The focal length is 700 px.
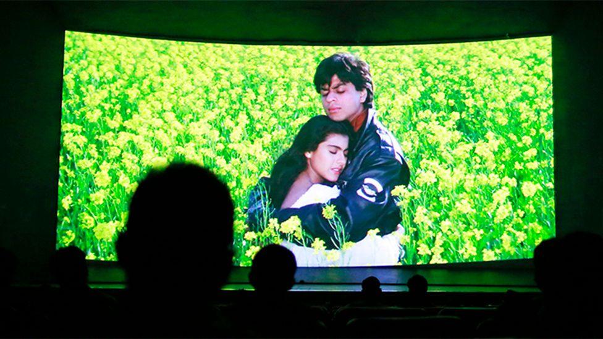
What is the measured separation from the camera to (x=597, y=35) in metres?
6.62

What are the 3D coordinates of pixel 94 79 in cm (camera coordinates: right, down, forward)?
(-223, -97, 754)

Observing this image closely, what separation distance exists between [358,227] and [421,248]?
72 cm

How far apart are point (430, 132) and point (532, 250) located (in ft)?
5.42

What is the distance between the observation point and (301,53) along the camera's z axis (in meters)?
7.81

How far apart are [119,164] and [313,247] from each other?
2267 mm

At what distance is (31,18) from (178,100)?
1681mm

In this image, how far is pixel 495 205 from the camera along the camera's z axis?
24.8 feet

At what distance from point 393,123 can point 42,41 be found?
12.5 feet

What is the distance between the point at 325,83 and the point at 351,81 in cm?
29

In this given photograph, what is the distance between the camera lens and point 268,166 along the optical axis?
7.69 meters

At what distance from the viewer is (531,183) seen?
24.8 feet

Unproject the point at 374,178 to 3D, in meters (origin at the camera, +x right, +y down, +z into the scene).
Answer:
(0.80, 0.10, 7.67)

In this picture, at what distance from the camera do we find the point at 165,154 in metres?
7.55

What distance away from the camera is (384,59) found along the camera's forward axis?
7.77 metres

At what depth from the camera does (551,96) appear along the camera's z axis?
7555 mm

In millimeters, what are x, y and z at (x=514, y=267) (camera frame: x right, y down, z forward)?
(2365, 1082, 7758)

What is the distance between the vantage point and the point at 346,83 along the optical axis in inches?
305
